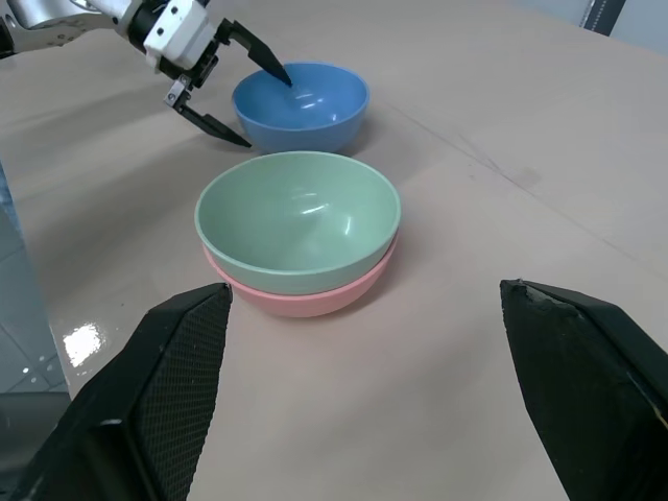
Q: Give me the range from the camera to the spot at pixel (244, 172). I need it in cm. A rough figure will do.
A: 31 centimetres
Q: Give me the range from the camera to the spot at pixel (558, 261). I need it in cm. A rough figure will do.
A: 33 centimetres
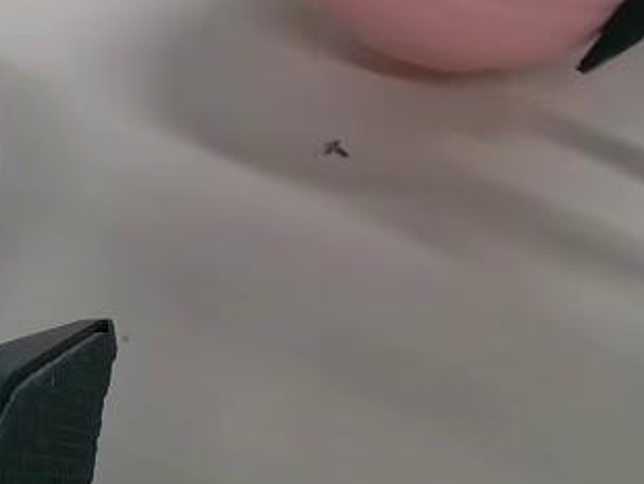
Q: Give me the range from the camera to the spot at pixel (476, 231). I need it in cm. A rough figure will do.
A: 25 centimetres
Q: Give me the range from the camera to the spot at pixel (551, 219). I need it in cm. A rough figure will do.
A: 25 centimetres
